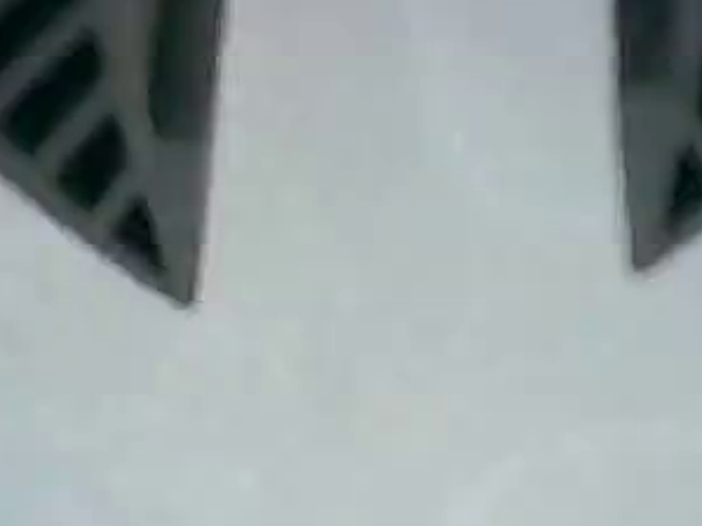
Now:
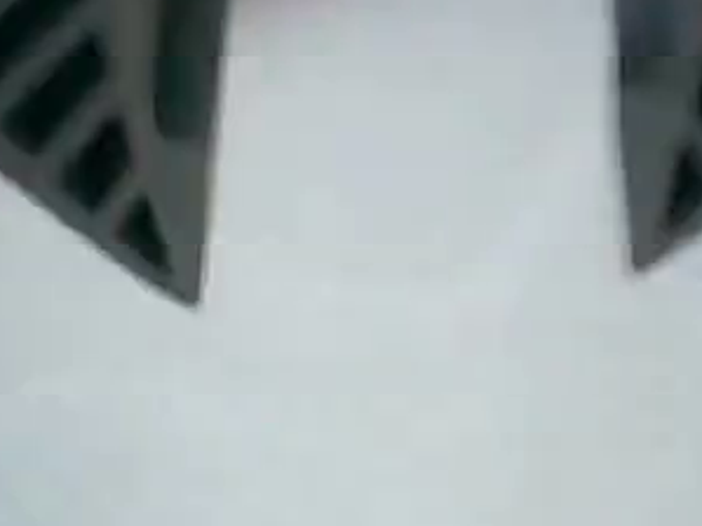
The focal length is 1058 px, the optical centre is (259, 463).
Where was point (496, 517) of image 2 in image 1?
[619, 453]
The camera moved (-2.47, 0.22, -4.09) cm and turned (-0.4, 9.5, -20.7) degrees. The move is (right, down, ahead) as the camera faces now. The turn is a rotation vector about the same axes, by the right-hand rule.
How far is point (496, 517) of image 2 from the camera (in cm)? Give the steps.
Same point in image 1: (619, 453)
Lens distortion: small
Without the rotation = (619, 453) rotated by (0.4, -9.5, 20.7) degrees = (418, 538)
Parallax in x = 418 - 496 = -78 px
Pixels from centre = 418 - 259 = 159 px
Depth = (focal length * move right - pixels from centre * move ahead) / parallax = (1058 * (-2.47) - 159 * (-4.09)) / (-78) = (-2613.26 - (-650.31)) / (-78) = -1962.95 / (-78) = 25.2 cm
